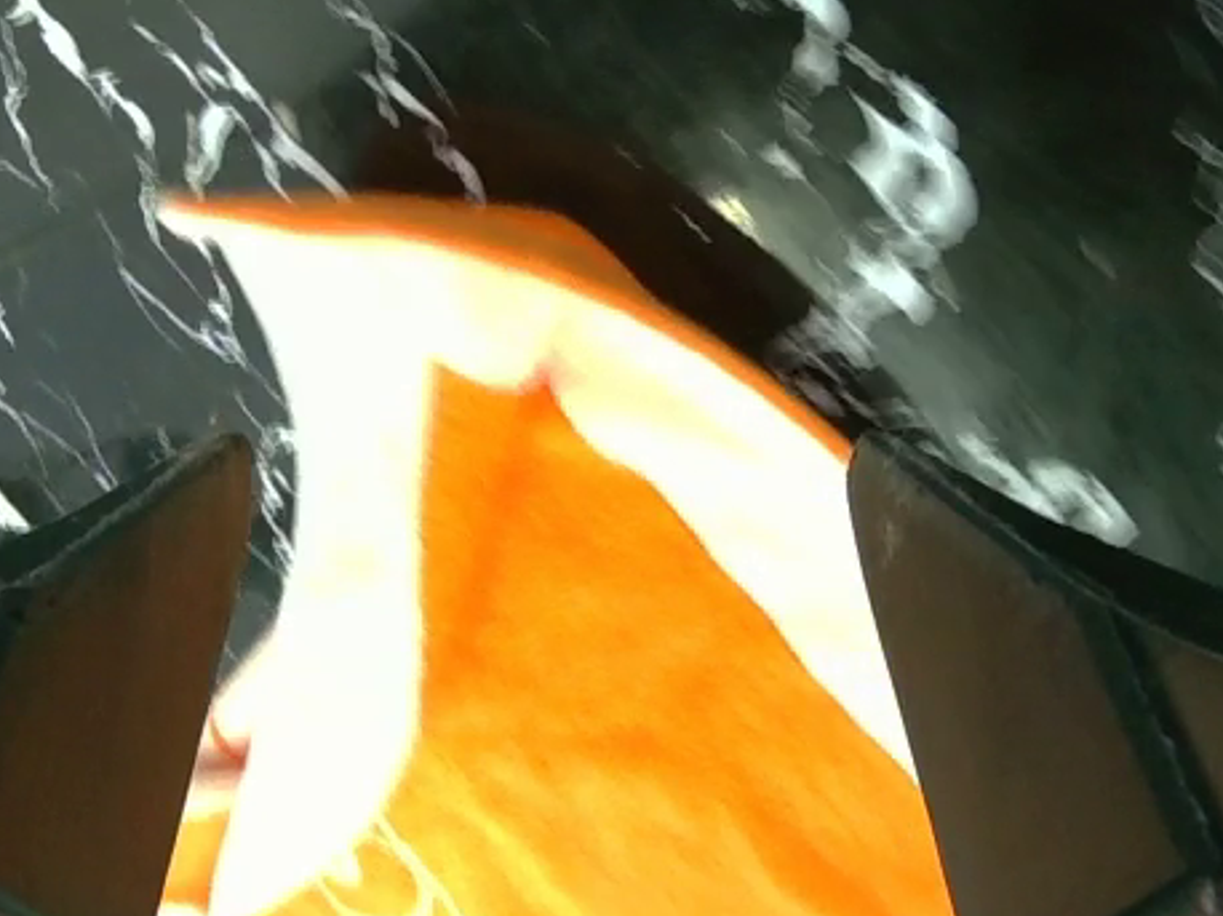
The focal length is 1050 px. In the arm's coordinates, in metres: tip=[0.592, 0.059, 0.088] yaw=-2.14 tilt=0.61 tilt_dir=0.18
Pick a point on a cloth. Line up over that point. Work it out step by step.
Cloth: pixel (564, 698)
Spot straight below the gripper: (676, 312)
Offset right in the picture ~ -0.032 m
Offset up in the picture ~ -0.125 m
Picture right, in the arm's axes = (cos(yaw), sin(yaw)) = (cos(-2.14), sin(-2.14)) = (-0.539, -0.842)
Picture up, in the arm's axes = (-sin(yaw), cos(yaw)) = (0.842, -0.539)
Move = offset right * picture right + offset up * picture up = -0.032 * (-0.539, -0.842) + (-0.125) * (0.842, -0.539) = (-0.088, 0.094) m
Goal = tip + move = (0.592, 0.059) + (-0.088, 0.094) = (0.504, 0.153) m
Length of the move = sqrt((-0.088)**2 + 0.094**2) = 0.129 m
Lined up before the move (within 0.02 m)? 0.129 >= 0.02, so no
